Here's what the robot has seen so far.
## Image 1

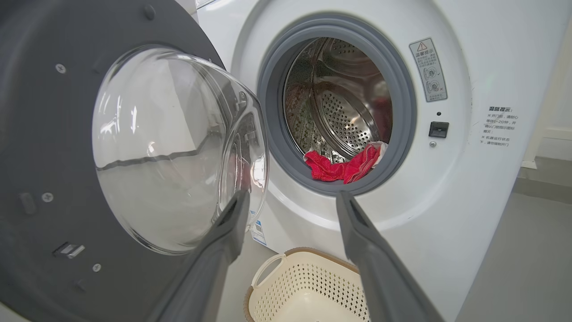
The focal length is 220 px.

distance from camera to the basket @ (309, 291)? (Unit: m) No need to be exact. 0.56
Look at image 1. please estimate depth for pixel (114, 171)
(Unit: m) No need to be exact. 0.21
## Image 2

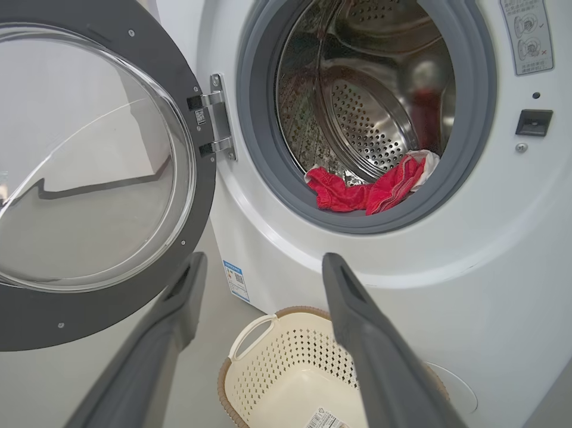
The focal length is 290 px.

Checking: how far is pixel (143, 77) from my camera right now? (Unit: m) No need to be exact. 0.37
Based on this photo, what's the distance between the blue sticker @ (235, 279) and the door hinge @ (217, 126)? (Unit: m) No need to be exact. 0.37
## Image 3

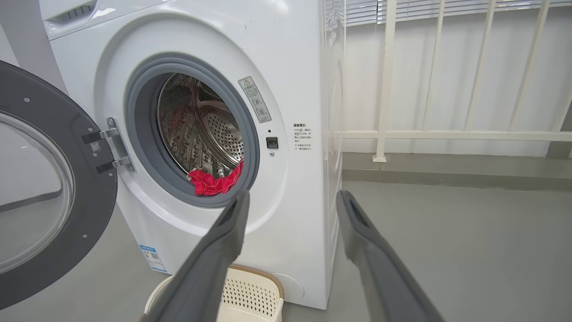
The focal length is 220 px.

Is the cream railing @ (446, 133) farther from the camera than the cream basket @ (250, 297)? yes
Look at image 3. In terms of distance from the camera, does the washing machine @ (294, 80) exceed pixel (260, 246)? no
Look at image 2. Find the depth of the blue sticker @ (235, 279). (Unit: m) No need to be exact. 0.68
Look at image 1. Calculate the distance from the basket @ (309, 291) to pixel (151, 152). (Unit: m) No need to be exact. 0.52
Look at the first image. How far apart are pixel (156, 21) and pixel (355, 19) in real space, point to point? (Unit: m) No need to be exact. 0.27
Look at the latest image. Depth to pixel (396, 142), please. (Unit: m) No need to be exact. 1.28
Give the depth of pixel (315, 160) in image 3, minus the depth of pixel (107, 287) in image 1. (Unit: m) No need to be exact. 0.18
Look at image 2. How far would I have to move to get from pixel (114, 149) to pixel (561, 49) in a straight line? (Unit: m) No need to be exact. 0.47
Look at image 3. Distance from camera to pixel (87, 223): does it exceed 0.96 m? no
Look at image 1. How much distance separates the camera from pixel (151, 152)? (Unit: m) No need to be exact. 0.23
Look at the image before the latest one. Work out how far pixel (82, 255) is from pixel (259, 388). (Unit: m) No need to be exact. 0.36
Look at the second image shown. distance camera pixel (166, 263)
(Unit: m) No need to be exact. 0.46
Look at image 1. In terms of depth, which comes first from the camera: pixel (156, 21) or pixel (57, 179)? pixel (57, 179)
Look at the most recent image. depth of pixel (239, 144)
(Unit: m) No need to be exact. 0.81
